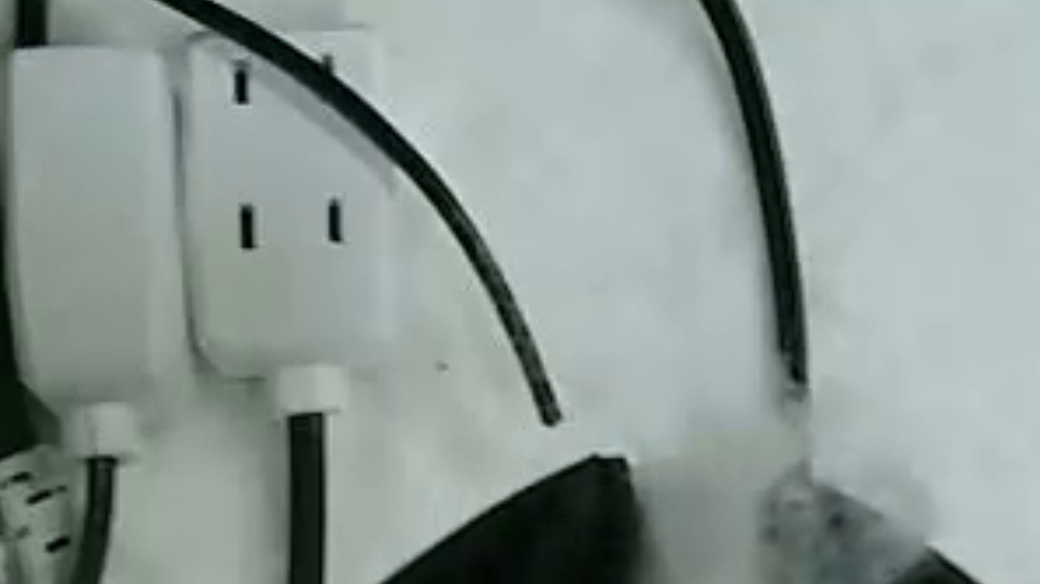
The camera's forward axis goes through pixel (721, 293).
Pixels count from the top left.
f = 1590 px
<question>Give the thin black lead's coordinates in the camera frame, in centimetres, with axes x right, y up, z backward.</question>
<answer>[0.6, 2.3, -25.7]</answer>
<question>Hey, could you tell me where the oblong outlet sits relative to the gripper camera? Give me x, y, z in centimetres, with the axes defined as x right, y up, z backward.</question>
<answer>[-6.1, 1.4, -22.7]</answer>
